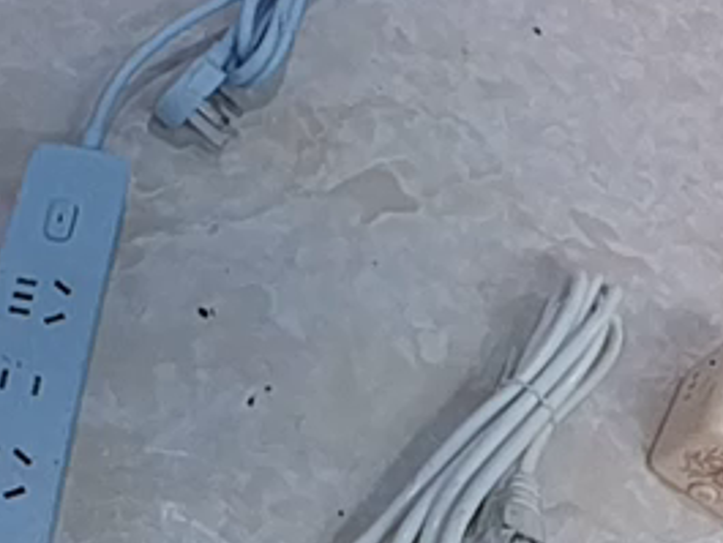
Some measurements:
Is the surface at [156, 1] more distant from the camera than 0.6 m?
No.
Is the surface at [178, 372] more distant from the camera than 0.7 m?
No.
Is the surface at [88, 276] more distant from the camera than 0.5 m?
No.
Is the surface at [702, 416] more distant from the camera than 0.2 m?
Yes.
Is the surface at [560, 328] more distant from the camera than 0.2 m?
Yes.
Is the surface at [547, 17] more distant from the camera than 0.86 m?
No.
